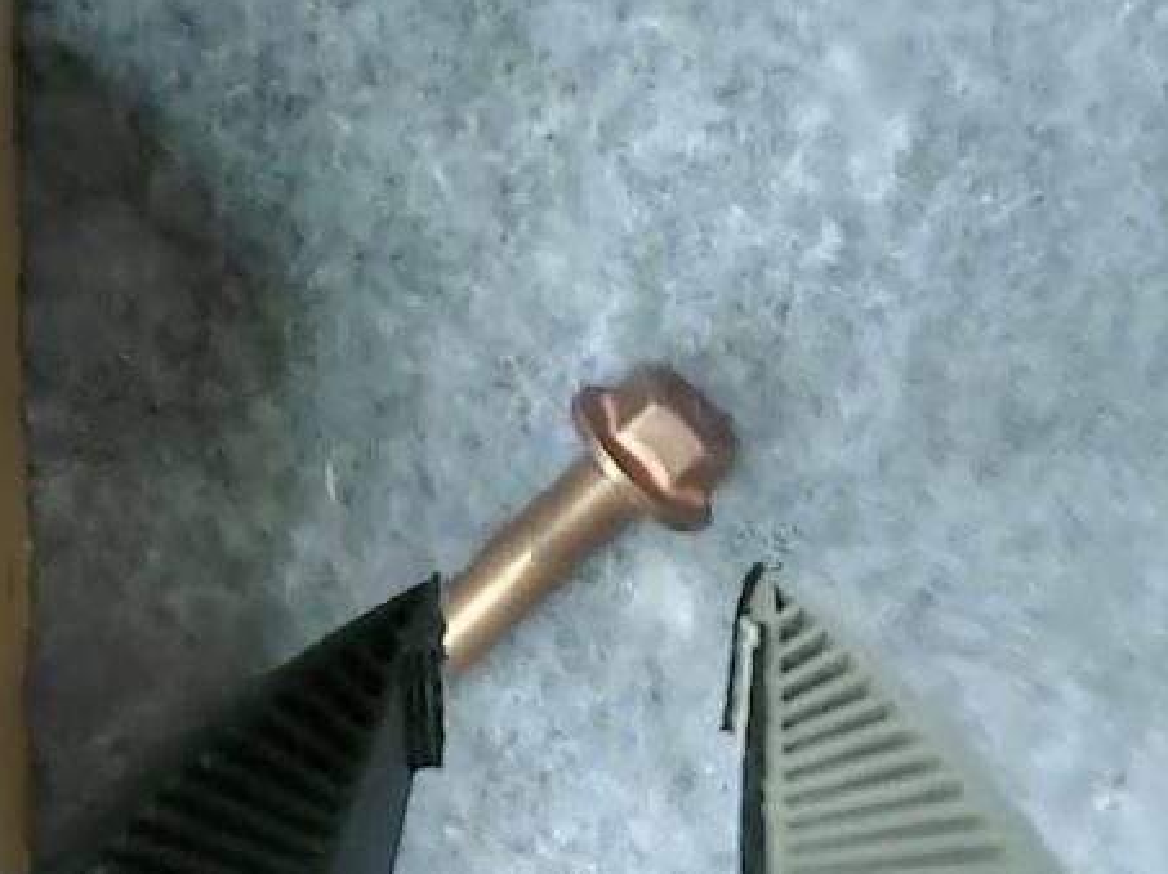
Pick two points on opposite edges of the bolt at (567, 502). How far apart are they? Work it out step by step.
Actual size: about 3.7 cm
Opposite edges: (467, 564), (720, 410)
Apparent size = sqrt((720 - 467)^2 + (564 - 410)^2) = 296 px
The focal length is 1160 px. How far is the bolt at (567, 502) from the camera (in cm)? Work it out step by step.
Depth = focal length * actual size / apparent size = 1160 * 3.7 / 296 = 14.5 cm
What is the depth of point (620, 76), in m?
0.120
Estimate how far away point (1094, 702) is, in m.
0.157
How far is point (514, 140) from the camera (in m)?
0.123
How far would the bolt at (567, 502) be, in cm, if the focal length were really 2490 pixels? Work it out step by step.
Depth = focal length * actual size / apparent size = 2490 * 3.7 / 296 = 31.1 cm
